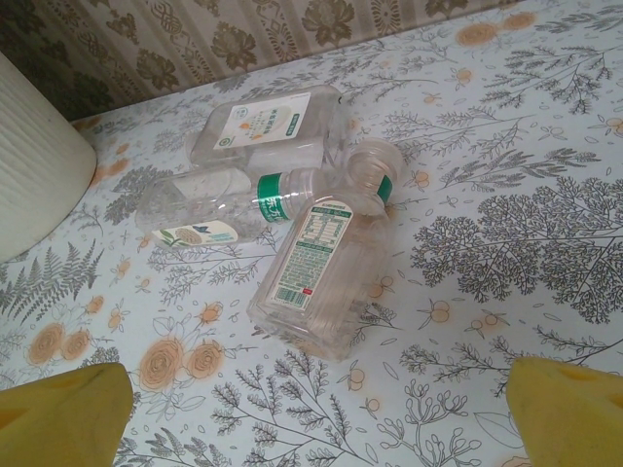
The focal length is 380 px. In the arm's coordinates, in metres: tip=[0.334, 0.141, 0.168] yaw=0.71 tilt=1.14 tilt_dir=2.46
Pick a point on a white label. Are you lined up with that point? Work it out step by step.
White label: pixel (274, 119)
Where the gripper would land if lowered straight down: (417, 459)
Offset right in the picture: about -0.073 m
Offset up in the picture: about 0.265 m
Picture right, in the arm's axes = (cos(yaw), sin(yaw)) = (cos(0.71), sin(0.71)) = (0.758, 0.652)
Picture up, in the arm's axes = (-sin(yaw), cos(yaw)) = (-0.652, 0.758)
Move = offset right * picture right + offset up * picture up = -0.073 * (0.758, 0.652) + 0.265 * (-0.652, 0.758) = (-0.228, 0.153) m
Target = tip + move = (0.334, 0.141) + (-0.228, 0.153) = (0.106, 0.294) m
Length of the move = sqrt((-0.228)^2 + 0.153^2) = 0.275 m
Lined up (within 0.02 m)? 0.275 >= 0.02, so no
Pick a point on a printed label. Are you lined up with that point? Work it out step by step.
Printed label: pixel (212, 233)
Where the gripper would land if lowered straight down: (417, 459)
Offset right in the picture: about -0.133 m
Offset up in the picture: about 0.167 m
Picture right, in the arm's axes = (cos(yaw), sin(yaw)) = (cos(0.71), sin(0.71)) = (0.758, 0.652)
Picture up, in the arm's axes = (-sin(yaw), cos(yaw)) = (-0.652, 0.758)
Move = offset right * picture right + offset up * picture up = -0.133 * (0.758, 0.652) + 0.167 * (-0.652, 0.758) = (-0.210, 0.040) m
Target = tip + move = (0.334, 0.141) + (-0.210, 0.040) = (0.124, 0.181) m
Length of the move = sqrt((-0.210)^2 + 0.040^2) = 0.214 m
Lined up (within 0.02 m)? 0.214 >= 0.02, so no
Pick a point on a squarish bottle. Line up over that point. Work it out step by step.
Squarish bottle: pixel (308, 302)
Where the gripper would land if lowered straight down: (417, 459)
Offset right in the picture: about -0.040 m
Offset up in the picture: about 0.074 m
Picture right, in the arm's axes = (cos(yaw), sin(yaw)) = (cos(0.71), sin(0.71)) = (0.758, 0.652)
Picture up, in the arm's axes = (-sin(yaw), cos(yaw)) = (-0.652, 0.758)
Move = offset right * picture right + offset up * picture up = -0.040 * (0.758, 0.652) + 0.074 * (-0.652, 0.758) = (-0.079, 0.030) m
Target = tip + move = (0.334, 0.141) + (-0.079, 0.030) = (0.255, 0.171) m
Length of the move = sqrt((-0.079)^2 + 0.030^2) = 0.085 m
Lined up before moving (within 0.02 m)? 0.085 >= 0.02, so no
